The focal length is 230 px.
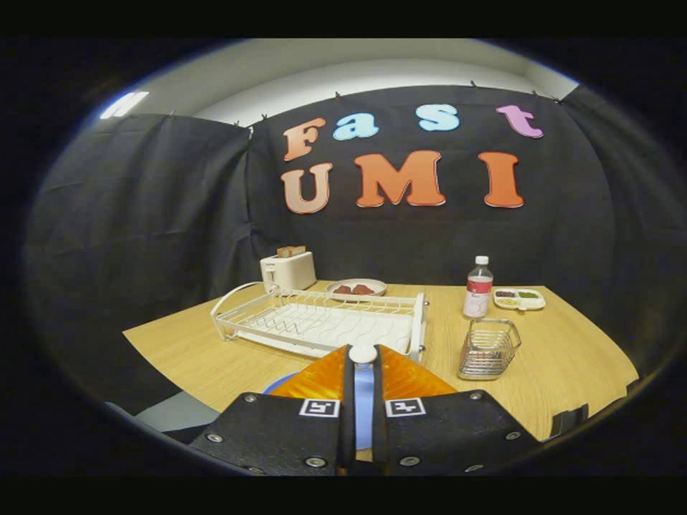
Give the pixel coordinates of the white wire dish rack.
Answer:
(320,325)

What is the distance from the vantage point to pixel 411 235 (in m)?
0.816

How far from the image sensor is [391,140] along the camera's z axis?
0.789 m

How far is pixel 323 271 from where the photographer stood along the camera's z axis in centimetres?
98.4

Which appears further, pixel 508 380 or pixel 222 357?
pixel 222 357

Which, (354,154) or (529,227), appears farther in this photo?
(354,154)

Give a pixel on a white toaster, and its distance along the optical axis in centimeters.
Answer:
(288, 270), 72.2 centimeters

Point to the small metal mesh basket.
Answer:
(489, 349)

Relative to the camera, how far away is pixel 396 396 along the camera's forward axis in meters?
0.077

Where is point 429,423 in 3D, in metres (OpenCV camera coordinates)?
(0.026, 0.059, 0.052)

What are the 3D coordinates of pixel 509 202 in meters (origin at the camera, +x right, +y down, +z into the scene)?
(0.579, -0.233, 0.651)

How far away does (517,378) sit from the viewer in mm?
240

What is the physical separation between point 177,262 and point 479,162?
134.0cm

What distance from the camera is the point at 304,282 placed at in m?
0.801

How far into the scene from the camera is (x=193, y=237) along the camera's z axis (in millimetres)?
952

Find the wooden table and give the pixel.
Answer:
(565, 358)

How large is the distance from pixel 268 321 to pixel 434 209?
2.199 ft

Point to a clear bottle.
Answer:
(478, 288)

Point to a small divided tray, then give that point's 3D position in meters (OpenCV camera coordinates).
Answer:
[520,297], at (0.526, 0.133, 0.543)

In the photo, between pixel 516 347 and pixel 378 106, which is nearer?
pixel 516 347

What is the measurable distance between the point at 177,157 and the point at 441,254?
1284 mm

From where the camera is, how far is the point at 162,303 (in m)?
0.827

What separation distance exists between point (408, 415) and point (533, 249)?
882mm
